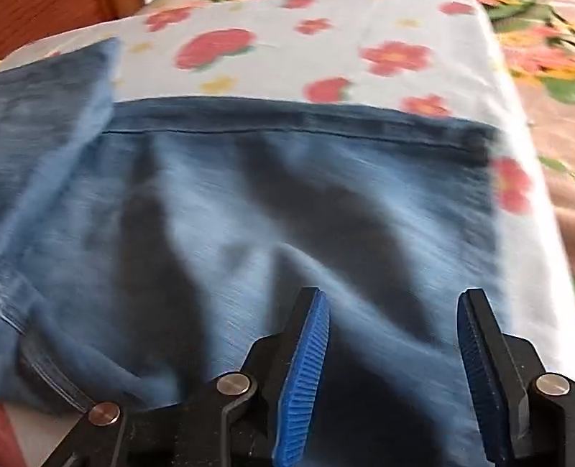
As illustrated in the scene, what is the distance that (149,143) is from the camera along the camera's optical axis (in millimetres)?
220

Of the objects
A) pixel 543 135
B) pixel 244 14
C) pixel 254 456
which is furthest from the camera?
pixel 543 135

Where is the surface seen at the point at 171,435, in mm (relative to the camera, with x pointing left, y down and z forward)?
(23, 37, 76)

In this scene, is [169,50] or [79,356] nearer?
[79,356]

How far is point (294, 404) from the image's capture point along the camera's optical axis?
0.270 feet

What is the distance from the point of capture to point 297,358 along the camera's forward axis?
8.9cm

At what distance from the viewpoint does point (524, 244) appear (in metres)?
0.146

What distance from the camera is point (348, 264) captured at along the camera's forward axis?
145 mm

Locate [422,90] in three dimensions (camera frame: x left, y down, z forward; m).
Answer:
(-0.088, -0.096, 0.280)

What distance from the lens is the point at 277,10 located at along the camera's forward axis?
0.415 meters

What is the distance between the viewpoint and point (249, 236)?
0.530 ft

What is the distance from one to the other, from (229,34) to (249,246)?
30.1cm

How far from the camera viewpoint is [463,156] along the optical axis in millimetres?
175

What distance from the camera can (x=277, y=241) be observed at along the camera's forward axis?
6.21 inches

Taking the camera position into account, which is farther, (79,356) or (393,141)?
(393,141)

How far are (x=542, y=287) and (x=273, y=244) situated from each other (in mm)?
94

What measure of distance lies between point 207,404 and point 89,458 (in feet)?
0.080

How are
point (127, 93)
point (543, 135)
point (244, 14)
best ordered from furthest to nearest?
point (543, 135) → point (244, 14) → point (127, 93)

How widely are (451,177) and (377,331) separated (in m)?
0.078

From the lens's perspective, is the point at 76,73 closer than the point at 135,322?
No

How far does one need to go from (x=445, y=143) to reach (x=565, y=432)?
14.4 centimetres

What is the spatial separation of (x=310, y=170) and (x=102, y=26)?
46.6 centimetres

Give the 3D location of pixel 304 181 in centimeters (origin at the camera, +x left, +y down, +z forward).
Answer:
(-0.6, -2.0, 17.6)
